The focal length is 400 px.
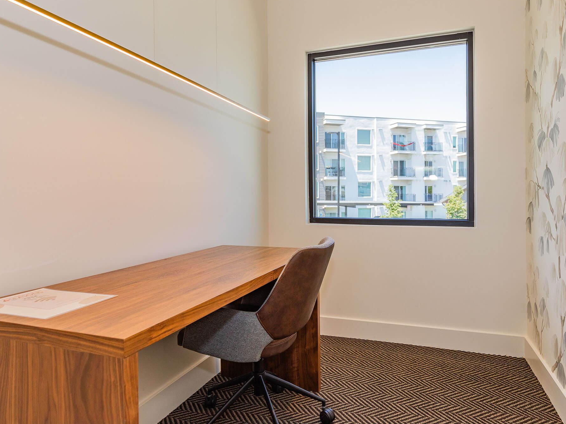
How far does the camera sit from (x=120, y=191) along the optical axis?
1.77 meters

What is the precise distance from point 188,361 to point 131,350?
1390mm

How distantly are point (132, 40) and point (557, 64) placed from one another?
6.58 feet

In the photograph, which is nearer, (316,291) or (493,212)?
(316,291)

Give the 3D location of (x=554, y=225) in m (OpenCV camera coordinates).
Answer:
(1.37, 0.07, 1.97)

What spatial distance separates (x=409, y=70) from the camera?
301 centimetres

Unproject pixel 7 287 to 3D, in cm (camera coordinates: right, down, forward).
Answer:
(-89, 24, 128)

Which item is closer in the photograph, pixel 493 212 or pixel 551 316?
pixel 551 316

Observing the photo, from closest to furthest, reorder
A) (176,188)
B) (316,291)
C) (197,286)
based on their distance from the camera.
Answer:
(197,286) → (316,291) → (176,188)

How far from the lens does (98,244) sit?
5.38 ft

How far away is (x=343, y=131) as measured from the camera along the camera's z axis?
321 cm

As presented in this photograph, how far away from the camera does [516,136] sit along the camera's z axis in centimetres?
261

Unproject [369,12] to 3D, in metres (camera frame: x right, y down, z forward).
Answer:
(0.64, -1.48, 2.98)

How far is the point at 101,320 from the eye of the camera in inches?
38.7

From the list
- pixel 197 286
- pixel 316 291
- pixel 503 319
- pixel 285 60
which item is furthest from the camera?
pixel 285 60

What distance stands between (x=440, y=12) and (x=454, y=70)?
1.32 feet

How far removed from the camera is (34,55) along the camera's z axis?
55.2 inches

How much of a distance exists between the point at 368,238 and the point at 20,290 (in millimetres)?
2274

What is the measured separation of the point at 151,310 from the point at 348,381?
156 centimetres

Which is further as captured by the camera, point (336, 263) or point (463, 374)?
point (336, 263)

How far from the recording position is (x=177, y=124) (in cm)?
213

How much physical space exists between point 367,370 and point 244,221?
4.30ft

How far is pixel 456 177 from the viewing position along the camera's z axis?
113 inches
